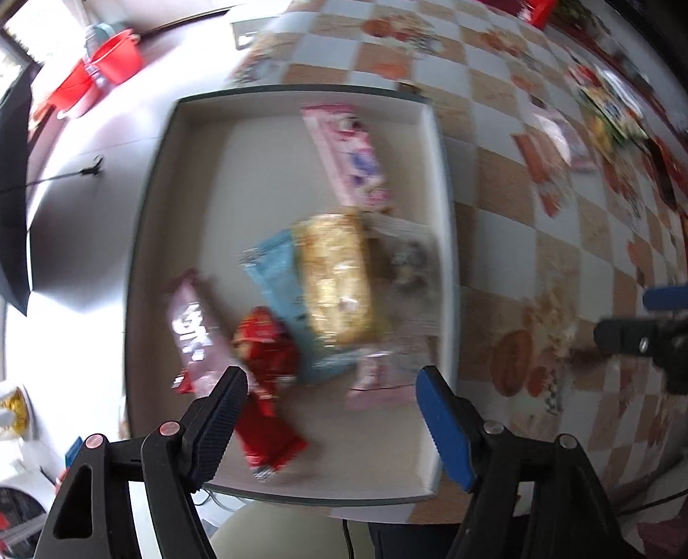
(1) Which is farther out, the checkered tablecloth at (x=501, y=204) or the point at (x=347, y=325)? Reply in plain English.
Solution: Of the pair the checkered tablecloth at (x=501, y=204) and the point at (x=347, y=325), the one farther out is the checkered tablecloth at (x=501, y=204).
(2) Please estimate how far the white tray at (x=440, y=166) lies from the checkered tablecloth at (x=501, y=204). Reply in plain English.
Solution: The vector from the white tray at (x=440, y=166) to the checkered tablecloth at (x=501, y=204) has a length of 0.073 metres.
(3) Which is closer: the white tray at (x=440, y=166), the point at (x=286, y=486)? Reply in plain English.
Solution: Checking the white tray at (x=440, y=166) against the point at (x=286, y=486), the one with less depth is the point at (x=286, y=486).
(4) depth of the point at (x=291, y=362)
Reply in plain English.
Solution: The point at (x=291, y=362) appears at a camera distance of 0.156 metres.
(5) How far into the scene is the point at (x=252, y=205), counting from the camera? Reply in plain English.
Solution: Along the camera's viewing axis, the point at (x=252, y=205) is 0.191 metres out.
